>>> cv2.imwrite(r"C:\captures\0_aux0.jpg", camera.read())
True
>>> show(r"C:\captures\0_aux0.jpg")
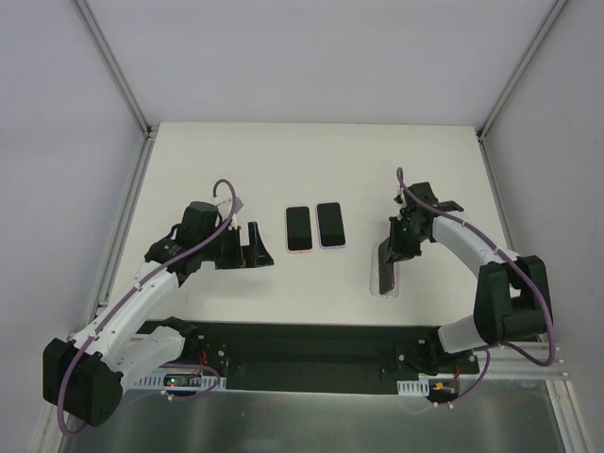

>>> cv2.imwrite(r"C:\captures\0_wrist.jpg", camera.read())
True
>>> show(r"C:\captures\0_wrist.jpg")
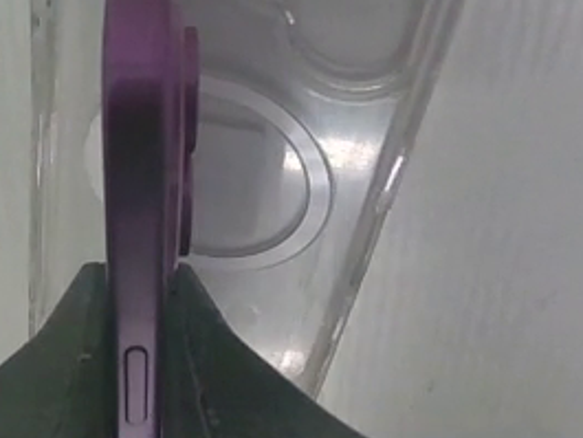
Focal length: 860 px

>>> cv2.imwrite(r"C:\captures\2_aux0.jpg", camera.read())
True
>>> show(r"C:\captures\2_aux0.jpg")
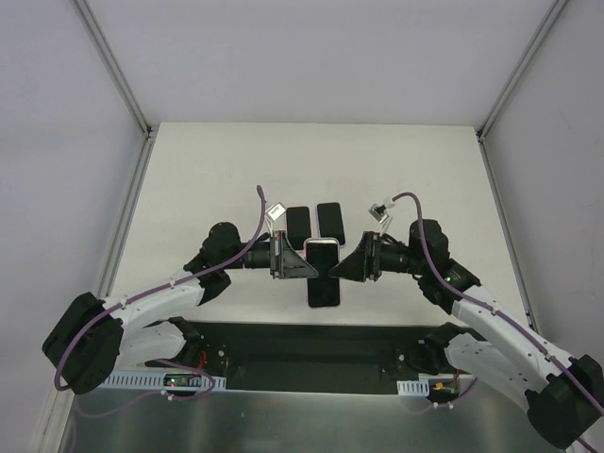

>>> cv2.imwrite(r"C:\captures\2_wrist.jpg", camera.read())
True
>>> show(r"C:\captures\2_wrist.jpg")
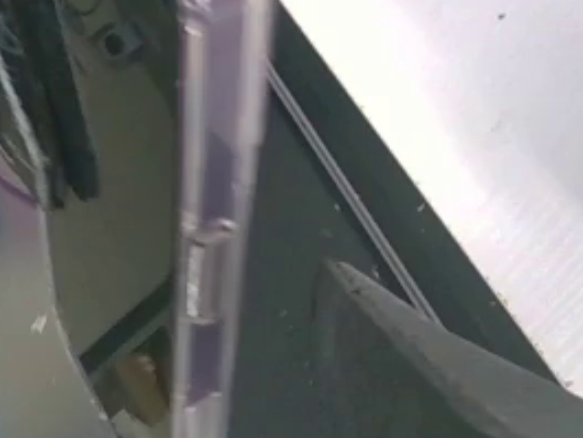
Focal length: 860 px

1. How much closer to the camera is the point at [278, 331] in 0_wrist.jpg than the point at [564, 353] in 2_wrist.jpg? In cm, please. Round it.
10
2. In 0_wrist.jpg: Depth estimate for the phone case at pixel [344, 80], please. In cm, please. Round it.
17
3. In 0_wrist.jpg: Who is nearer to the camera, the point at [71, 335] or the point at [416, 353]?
point at [71, 335]
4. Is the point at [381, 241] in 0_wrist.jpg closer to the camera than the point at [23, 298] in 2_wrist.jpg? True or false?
True
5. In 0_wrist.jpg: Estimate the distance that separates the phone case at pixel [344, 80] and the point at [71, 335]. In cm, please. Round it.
8
